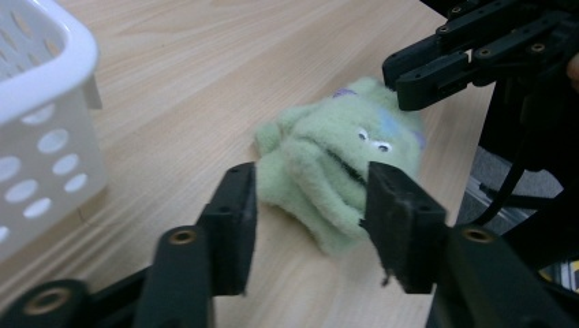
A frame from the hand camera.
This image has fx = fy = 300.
Which one is more distant from the lens: the spot at pixel (391, 145) or the spot at pixel (104, 18)? Tell me briefly.
=> The spot at pixel (104, 18) is further.
From where this photo was taken, how far away is the spot at pixel (369, 79)? In mm, please. Tell me briefly.
=> It's about 195mm away.
I'd like to know the distance between the spot at pixel (449, 92) and the spot at pixel (369, 79). In mm, please. Tell me briefly.
=> Approximately 50mm.
What distance separates the spot at pixel (337, 207) from the camera? In mm, please. Tell me briefly.
=> Maybe 144mm.
